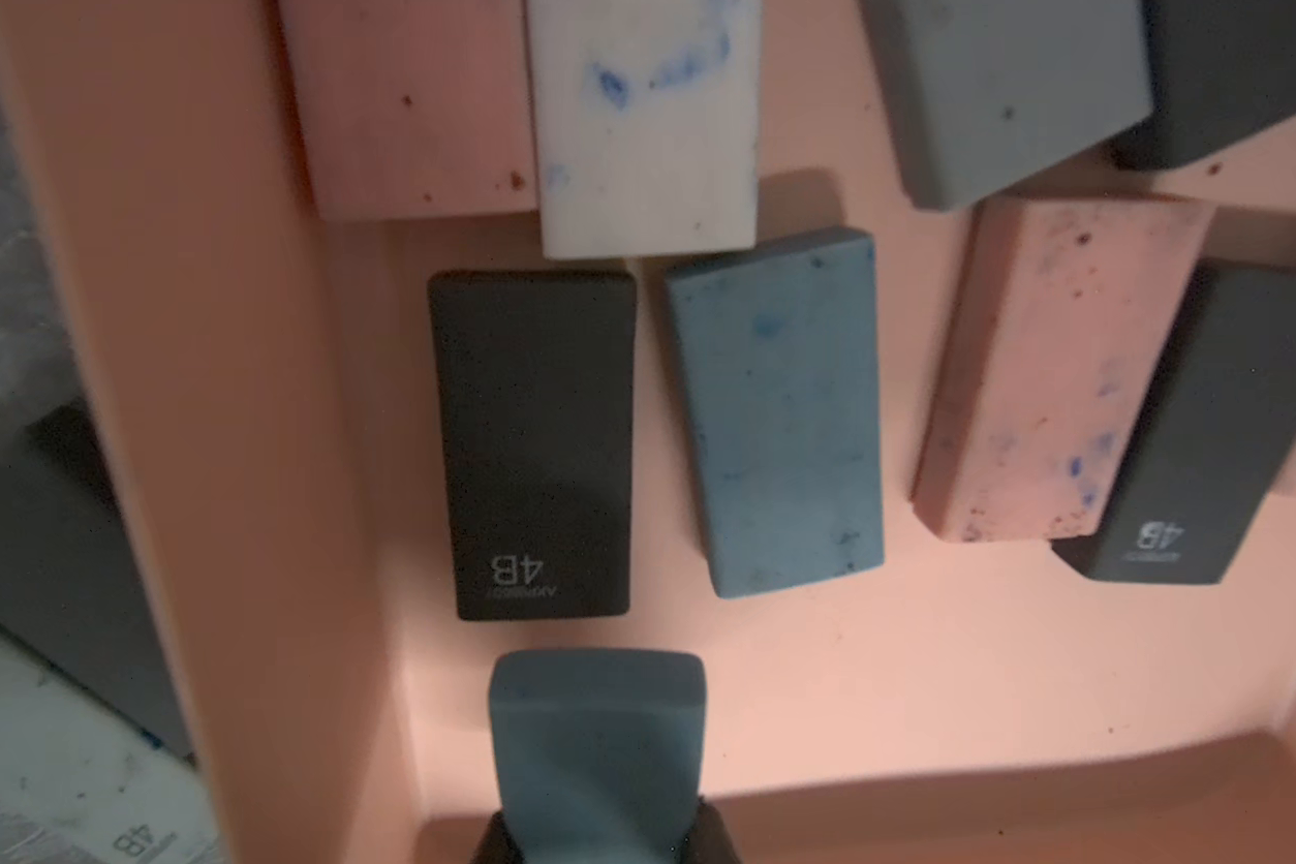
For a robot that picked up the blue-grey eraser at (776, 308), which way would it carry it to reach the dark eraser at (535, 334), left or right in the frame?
Left.
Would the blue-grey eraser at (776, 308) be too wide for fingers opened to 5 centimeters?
No.
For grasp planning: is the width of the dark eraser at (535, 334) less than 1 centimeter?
No.
